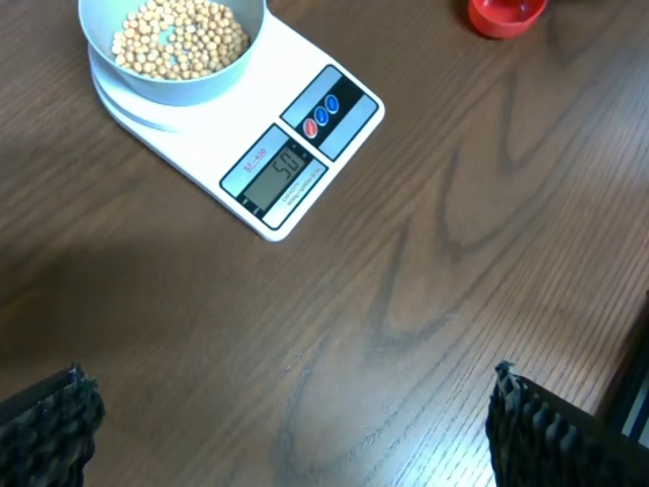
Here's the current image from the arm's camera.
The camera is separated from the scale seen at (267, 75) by 0.347 m.
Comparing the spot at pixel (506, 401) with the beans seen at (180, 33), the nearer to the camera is the spot at pixel (506, 401).
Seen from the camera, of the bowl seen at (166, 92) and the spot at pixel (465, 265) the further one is the spot at pixel (465, 265).
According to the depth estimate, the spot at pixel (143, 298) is 0.306 m from the camera.
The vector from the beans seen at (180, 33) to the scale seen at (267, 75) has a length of 0.071 m.
